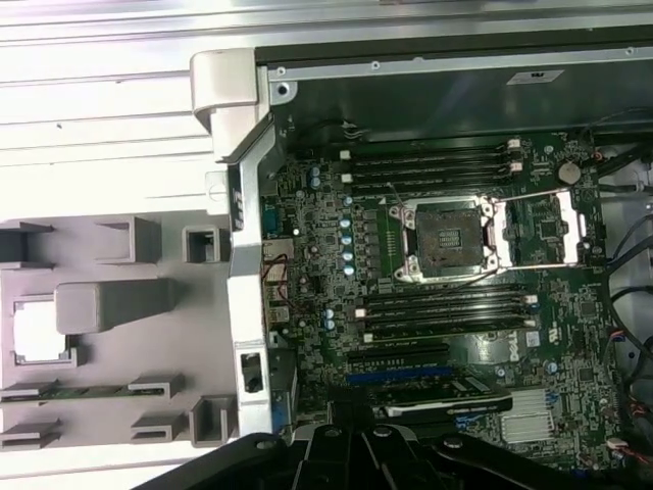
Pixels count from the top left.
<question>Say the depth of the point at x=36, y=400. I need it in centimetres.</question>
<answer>approximately 34 cm</answer>
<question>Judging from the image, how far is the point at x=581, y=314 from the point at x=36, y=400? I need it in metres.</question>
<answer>approximately 0.48 m</answer>
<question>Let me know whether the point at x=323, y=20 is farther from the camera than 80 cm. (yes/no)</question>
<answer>no</answer>
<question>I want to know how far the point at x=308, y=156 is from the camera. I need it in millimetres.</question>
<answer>approximately 362 mm</answer>
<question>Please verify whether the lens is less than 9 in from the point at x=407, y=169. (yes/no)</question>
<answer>no</answer>
